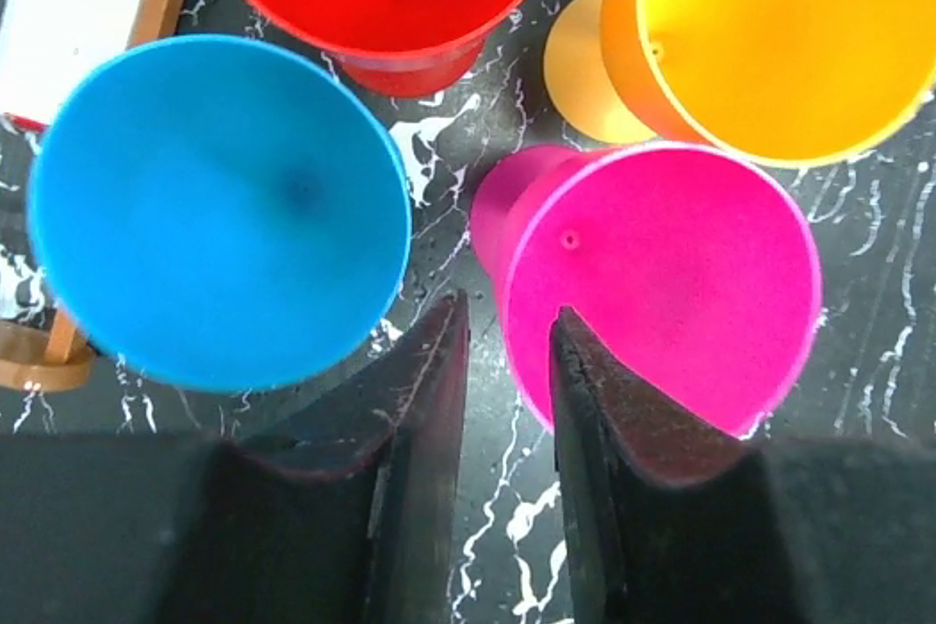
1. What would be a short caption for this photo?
Colourful cups on a dark marbled surface
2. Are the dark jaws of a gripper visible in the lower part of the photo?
Yes, they are
3. Determine whether the point at (65, 20) is within 0.2 meters of the end-effector fingertips. True or false?
False.
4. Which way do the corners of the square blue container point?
The blue container's rim is round, not square
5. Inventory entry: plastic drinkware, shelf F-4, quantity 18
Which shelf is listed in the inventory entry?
Shelf F-4
